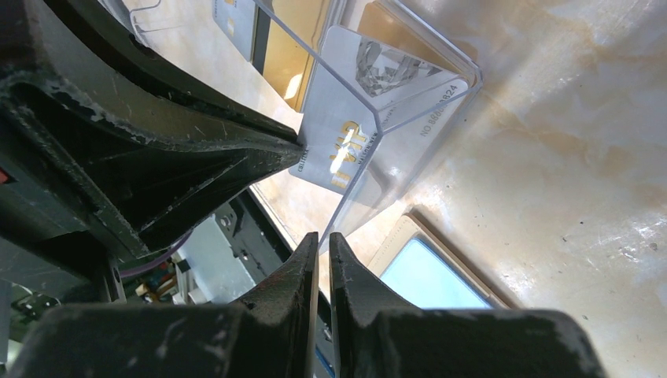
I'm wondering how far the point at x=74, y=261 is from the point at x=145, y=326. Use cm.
About 10.2 cm, straight-line.
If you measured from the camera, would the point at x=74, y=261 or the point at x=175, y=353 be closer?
The point at x=175, y=353 is nearer the lens.
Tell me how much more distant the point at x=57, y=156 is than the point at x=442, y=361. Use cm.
Something like 4.2 cm.
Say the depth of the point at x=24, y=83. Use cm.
It's roughly 6.0 cm from the lens.
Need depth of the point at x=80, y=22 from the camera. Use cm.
Close to 8.1 cm.
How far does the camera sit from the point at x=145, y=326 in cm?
Looks like 3.2 cm.
